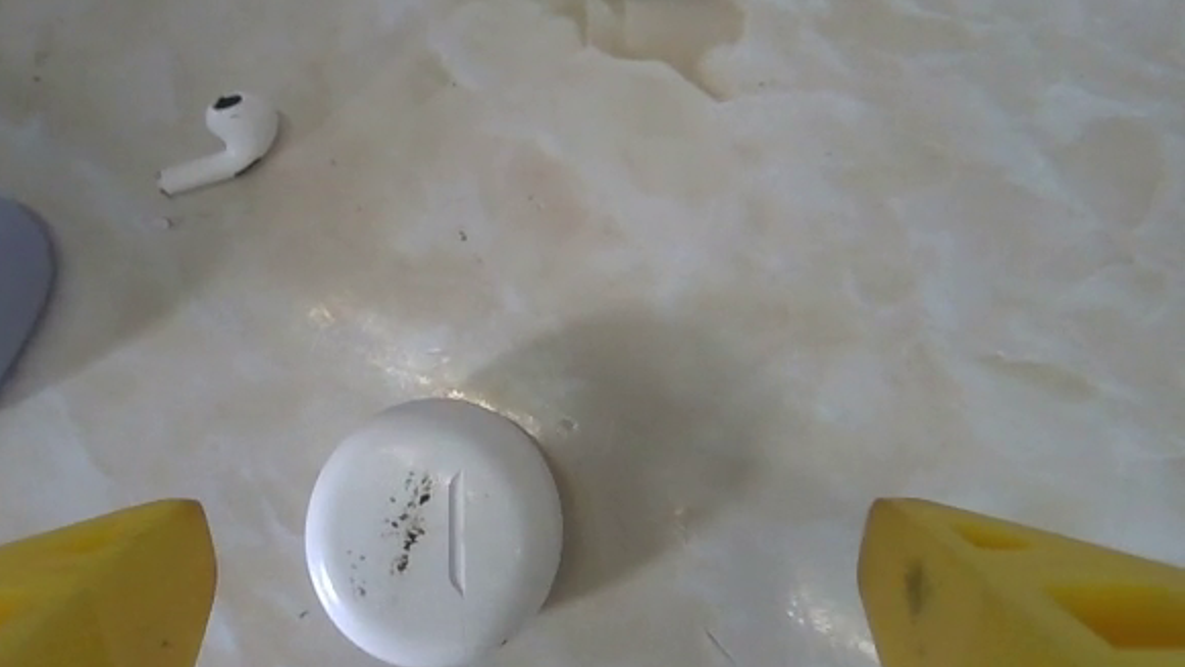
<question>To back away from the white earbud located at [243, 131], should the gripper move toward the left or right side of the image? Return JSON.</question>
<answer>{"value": "right"}</answer>
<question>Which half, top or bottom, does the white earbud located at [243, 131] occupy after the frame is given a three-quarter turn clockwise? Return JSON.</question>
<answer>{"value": "bottom"}</answer>
